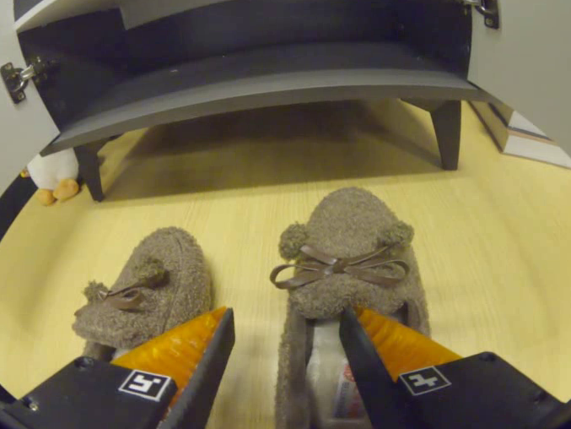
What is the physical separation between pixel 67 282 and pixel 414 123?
20.89 inches

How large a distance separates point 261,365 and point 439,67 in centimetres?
35.8

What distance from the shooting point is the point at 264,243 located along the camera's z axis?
0.247m

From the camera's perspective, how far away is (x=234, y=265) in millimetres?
234

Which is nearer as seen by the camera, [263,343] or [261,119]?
[263,343]

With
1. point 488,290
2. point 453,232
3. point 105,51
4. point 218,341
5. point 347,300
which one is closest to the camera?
point 218,341

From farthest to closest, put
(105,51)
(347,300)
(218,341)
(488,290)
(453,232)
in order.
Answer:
(105,51) → (453,232) → (488,290) → (347,300) → (218,341)

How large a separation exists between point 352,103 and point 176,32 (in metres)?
0.350

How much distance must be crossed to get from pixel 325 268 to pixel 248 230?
124 millimetres

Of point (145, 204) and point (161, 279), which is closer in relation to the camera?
point (161, 279)

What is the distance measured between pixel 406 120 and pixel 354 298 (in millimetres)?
342

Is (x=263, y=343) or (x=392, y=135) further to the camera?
(x=392, y=135)

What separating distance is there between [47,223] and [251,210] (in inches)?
13.80

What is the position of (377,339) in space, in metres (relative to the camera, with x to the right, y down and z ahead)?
(0.042, 0.065, 0.106)

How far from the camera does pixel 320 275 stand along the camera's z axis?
0.151 metres

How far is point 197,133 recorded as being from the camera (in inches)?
16.13

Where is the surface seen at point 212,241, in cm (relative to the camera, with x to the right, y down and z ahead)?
(-7.1, 3.0, 25.6)

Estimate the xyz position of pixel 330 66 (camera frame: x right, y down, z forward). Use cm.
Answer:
(4.6, -16.8, 23.1)

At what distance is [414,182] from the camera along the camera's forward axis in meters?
0.275

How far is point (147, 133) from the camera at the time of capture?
44.8cm

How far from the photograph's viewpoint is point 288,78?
213 mm

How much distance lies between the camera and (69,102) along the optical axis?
0.236 m

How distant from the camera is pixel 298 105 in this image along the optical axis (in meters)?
0.428
